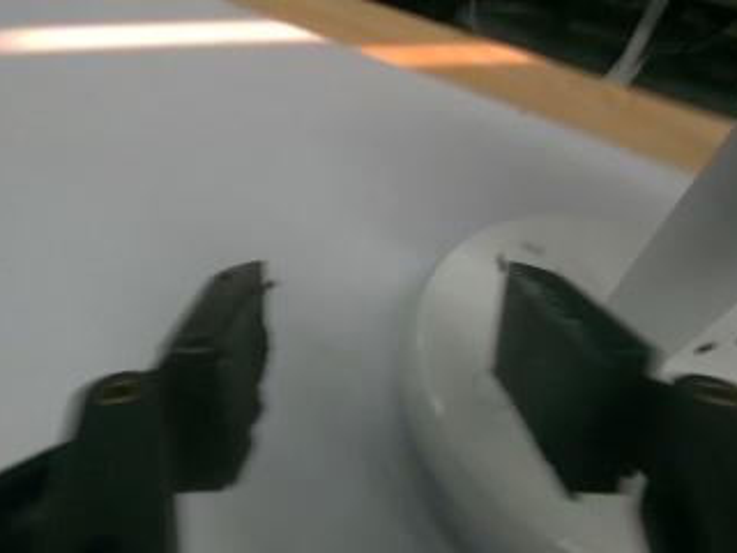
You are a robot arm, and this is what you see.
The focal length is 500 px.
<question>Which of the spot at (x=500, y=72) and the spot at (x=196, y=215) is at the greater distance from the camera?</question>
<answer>the spot at (x=500, y=72)</answer>
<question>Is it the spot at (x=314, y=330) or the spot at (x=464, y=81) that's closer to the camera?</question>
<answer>the spot at (x=314, y=330)</answer>
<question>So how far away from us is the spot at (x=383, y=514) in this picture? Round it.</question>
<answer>14 centimetres</answer>
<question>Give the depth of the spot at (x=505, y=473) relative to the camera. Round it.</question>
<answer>13 centimetres</answer>
